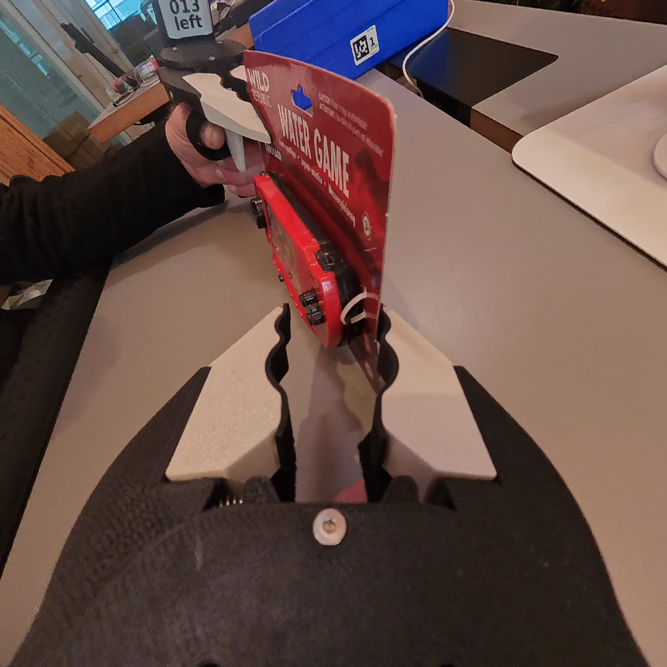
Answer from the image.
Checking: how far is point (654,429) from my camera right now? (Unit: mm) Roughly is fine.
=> The depth is 124 millimetres.
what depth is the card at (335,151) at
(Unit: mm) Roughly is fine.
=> Around 113 millimetres.
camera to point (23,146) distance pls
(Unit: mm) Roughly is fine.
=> It's about 617 millimetres away.
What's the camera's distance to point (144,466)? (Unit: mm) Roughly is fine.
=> Around 62 millimetres.
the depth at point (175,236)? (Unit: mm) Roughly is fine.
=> Close to 408 millimetres.
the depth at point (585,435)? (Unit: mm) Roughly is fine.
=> Close to 132 millimetres.
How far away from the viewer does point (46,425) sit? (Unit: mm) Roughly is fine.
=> Approximately 279 millimetres.
